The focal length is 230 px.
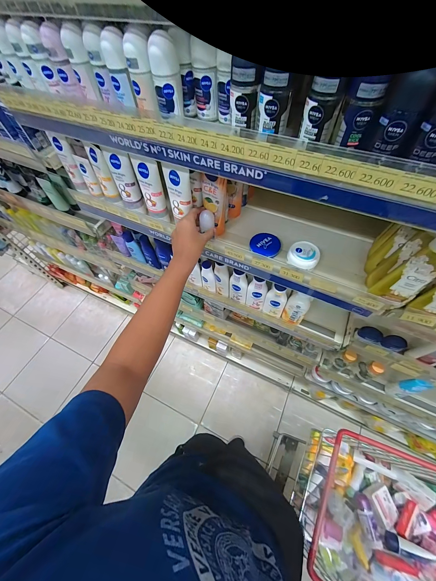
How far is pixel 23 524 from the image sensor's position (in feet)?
0.516

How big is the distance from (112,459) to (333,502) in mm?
755

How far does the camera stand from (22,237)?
1572 mm

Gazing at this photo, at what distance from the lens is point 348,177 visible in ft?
0.981

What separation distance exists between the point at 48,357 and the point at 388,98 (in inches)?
87.03

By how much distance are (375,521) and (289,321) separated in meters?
0.605

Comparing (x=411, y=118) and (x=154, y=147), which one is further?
(x=154, y=147)

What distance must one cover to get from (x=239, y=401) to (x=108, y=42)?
1.480 metres

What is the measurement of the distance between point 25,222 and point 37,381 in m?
1.199

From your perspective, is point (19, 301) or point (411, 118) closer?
point (411, 118)

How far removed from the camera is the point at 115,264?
104.0 centimetres

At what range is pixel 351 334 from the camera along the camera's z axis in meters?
0.670

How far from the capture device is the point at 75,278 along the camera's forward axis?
1.708m

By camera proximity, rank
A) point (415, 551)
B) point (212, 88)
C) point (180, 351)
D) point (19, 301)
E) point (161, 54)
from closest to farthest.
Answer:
1. point (161, 54)
2. point (212, 88)
3. point (415, 551)
4. point (180, 351)
5. point (19, 301)

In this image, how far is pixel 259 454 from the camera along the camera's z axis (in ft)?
4.000

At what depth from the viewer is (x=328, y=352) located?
0.880 meters

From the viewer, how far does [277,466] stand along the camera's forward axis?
1.107 metres

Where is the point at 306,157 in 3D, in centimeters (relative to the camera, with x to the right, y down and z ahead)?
(11.7, -17.6, 30.4)

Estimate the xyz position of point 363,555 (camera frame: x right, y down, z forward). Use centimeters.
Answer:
(40.3, 73.4, 63.4)

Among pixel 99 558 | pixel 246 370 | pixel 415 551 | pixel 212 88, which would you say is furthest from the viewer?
pixel 246 370

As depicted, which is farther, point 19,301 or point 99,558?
point 19,301

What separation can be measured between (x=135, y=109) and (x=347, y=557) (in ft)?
3.917

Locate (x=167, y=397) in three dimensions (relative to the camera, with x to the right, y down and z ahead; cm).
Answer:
(-32.1, 68.3, 146.0)
